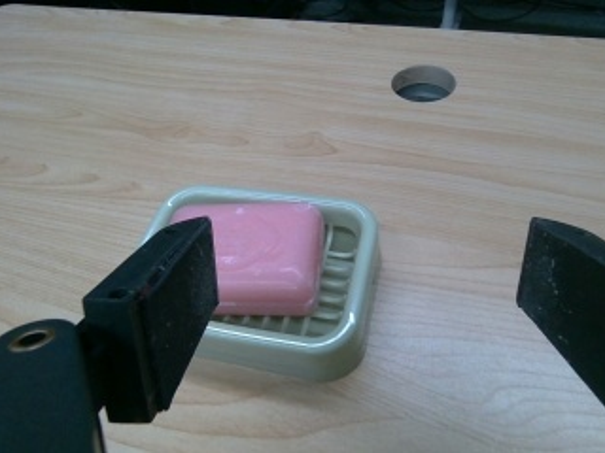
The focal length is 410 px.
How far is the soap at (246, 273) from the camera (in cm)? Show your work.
Real size ≈ 5.3 cm
Edges: (246, 204), (246, 314)
Size in pixels = 314 - 204 = 110 px
Distance = focal length · real size / size in pixels = 410 · 5.3 / 110 = 19.8 cm
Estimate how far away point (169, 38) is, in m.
0.411
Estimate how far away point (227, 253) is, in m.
0.187
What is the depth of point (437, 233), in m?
0.237
